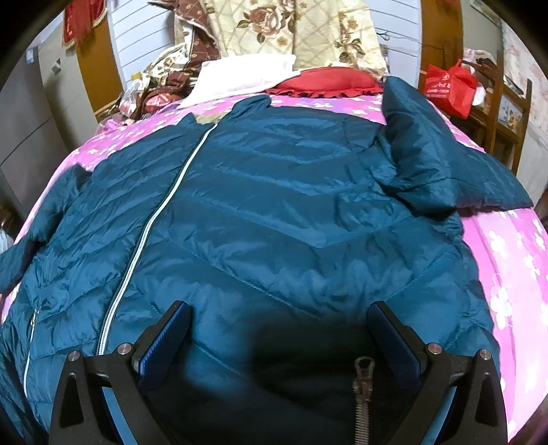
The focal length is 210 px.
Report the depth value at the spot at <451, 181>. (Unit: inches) About 5.0 inches.
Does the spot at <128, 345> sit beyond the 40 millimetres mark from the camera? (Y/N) Y.
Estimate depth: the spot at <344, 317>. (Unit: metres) About 0.108 metres.
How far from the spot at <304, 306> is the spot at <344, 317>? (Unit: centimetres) About 2.4 centimetres.
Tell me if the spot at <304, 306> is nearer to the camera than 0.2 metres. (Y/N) Y.
